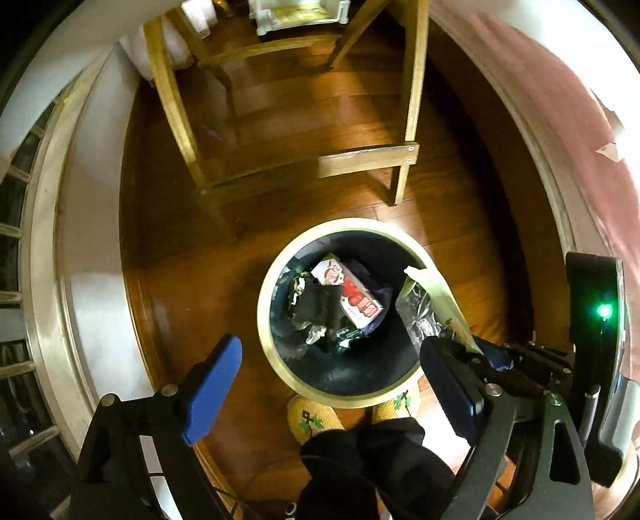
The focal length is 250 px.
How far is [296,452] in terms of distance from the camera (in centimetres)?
49.4

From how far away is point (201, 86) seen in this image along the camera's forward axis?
1.706ft

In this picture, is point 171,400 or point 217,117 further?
point 217,117

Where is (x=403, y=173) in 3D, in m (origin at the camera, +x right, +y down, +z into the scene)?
(0.157, -0.195, 0.463)

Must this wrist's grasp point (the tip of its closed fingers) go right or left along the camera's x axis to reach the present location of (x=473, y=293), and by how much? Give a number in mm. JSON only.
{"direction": "right", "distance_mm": 369}

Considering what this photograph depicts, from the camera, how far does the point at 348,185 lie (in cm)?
52.8

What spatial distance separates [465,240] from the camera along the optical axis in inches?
21.34

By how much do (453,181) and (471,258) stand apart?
20.3 centimetres

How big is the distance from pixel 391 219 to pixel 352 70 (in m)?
0.493

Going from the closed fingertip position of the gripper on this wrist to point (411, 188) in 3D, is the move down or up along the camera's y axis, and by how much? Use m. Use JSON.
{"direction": "up", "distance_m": 0.223}

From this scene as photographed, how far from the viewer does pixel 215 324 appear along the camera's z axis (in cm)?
49.2

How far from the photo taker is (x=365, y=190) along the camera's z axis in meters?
0.532

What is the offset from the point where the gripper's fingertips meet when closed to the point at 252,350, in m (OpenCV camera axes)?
(-0.161, 0.144, 0.371)

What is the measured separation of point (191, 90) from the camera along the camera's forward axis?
0.515 m

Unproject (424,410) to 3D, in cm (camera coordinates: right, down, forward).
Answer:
(25.7, 37.3, 53.4)

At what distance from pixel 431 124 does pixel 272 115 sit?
1.427ft

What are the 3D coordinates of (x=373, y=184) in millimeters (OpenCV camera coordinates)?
(107, -192, 535)

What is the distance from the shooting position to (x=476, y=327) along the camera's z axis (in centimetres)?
53.4

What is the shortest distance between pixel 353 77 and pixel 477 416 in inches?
31.11

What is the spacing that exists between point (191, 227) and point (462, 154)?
732 mm

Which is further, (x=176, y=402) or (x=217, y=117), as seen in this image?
(x=217, y=117)

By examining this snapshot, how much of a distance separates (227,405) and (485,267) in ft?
2.379

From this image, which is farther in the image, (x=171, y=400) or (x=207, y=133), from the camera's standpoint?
(x=207, y=133)

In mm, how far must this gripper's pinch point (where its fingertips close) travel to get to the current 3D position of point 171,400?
86

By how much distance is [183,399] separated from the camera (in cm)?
6.6
